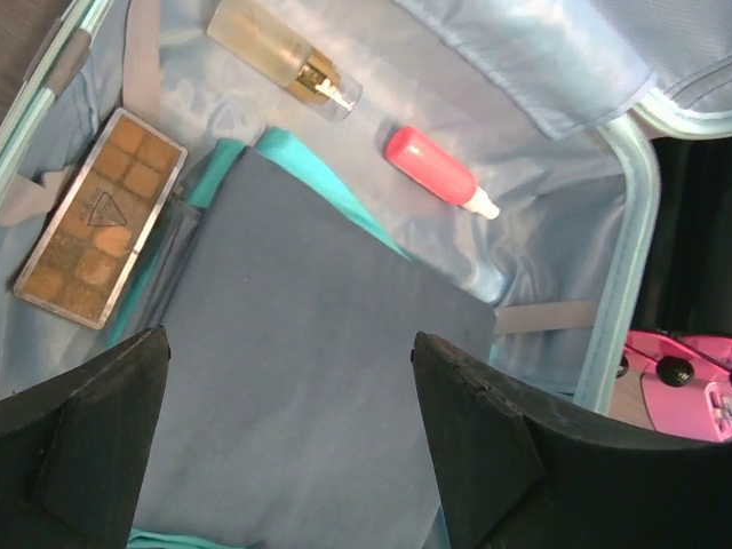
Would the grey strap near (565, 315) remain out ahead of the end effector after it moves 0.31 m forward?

No.

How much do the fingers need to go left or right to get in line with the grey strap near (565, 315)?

Just about 0.228 m right.

